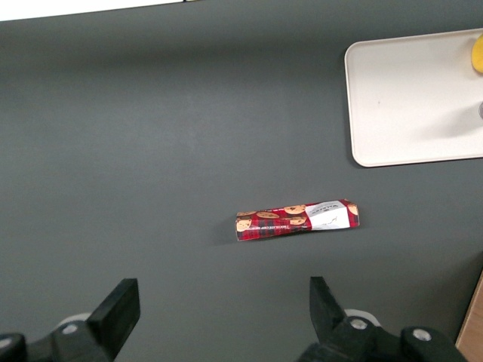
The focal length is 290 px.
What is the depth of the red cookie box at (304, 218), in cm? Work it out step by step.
Actual span ≈ 23.2 cm
Opposite edges: (235, 227), (357, 212)
Apparent span = sqrt((357 - 235)^2 + (227 - 212)^2) = 123 px
Distance = focal length * actual span / apparent span = 290 * 23.2 / 123 = 54.7 cm
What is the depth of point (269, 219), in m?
0.571
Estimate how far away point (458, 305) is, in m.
0.628
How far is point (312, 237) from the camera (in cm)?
64.2
